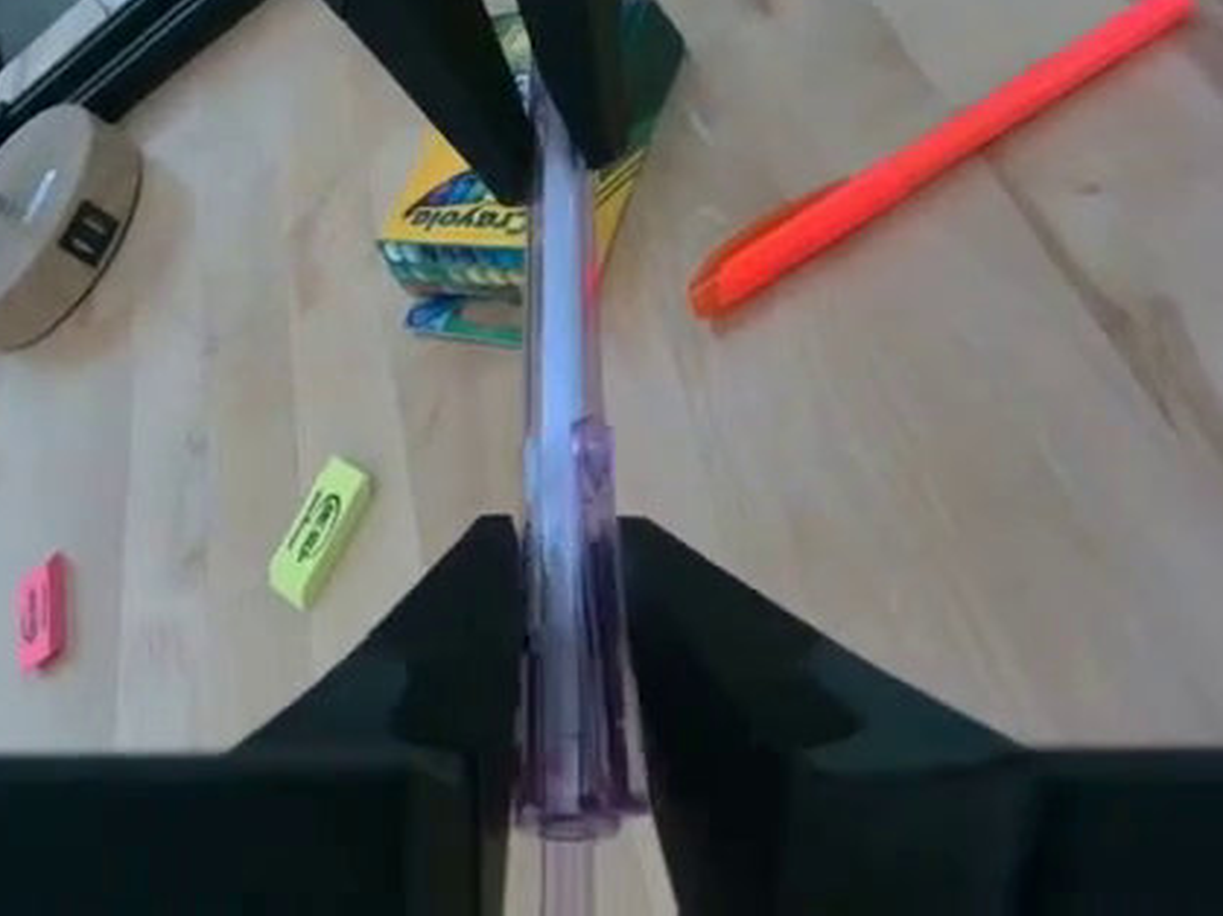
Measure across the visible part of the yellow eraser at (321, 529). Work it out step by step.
Actual span ≈ 4.8 cm
Edges: (285, 596), (355, 467)
Span in pixels = √((355 − 285)² + (596 − 467)²) = 147 px
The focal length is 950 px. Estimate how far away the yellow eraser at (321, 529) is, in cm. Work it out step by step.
Distance = focal length × actual span ÷ span in pixels = 950 × 4.8 ÷ 147 = 31.0 cm
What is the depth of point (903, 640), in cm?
20.4
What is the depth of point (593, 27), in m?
0.127
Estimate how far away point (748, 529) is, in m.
0.235
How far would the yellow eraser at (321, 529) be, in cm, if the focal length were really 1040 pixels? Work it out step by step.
Distance = focal length × actual span ÷ span in pixels = 1040 × 4.8 ÷ 147 = 34.0 cm
